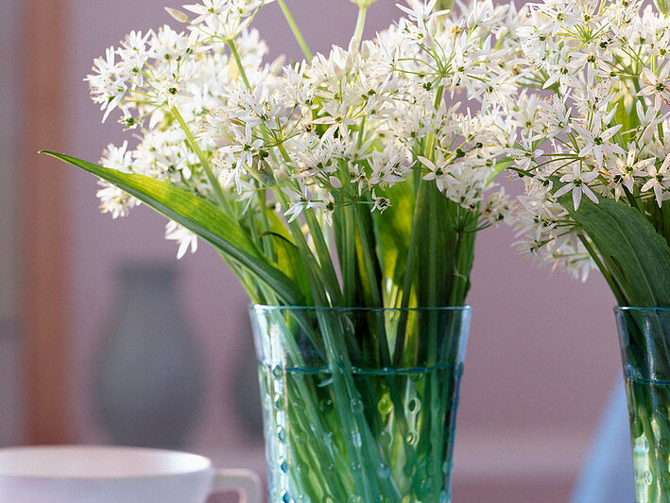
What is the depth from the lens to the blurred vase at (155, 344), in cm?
294.4
